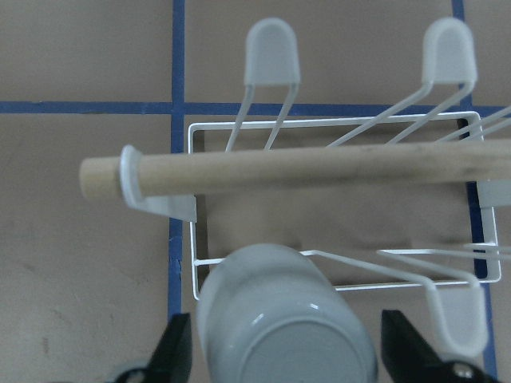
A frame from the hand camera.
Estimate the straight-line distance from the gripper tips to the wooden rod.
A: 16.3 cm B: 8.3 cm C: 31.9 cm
B
